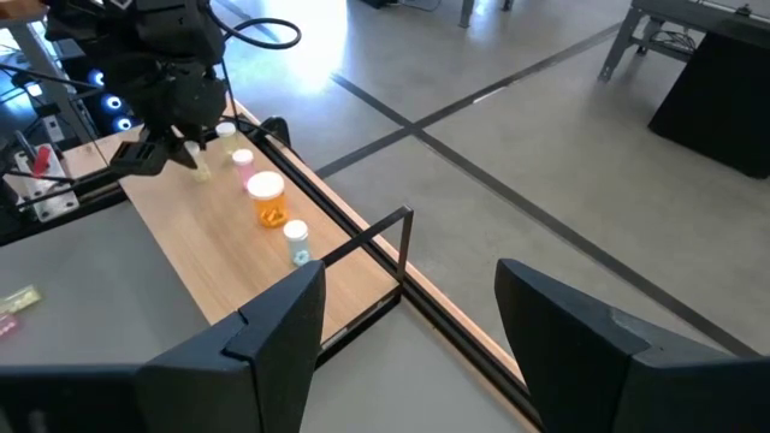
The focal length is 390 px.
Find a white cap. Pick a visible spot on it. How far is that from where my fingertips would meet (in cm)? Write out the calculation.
Where the fingertips would meet: at (421, 284), depth: about 10.9 cm
White cap: at (266, 182), depth: about 48.6 cm
Forward = object depth - fingertip depth = 48.6 - 10.9 = 37.7 cm
Right of the fingertips: about -15.5 cm
Down from the fingertips: about -6.2 cm
Total distance = sqrt(forward^2 + right^2 + down^2) = sqrt(37.7^2 + (-15.5)^2 + (-6.2)^2) = 41.2 cm
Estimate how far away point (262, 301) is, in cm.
7.8
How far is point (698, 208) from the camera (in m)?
1.814
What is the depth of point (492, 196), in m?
1.835
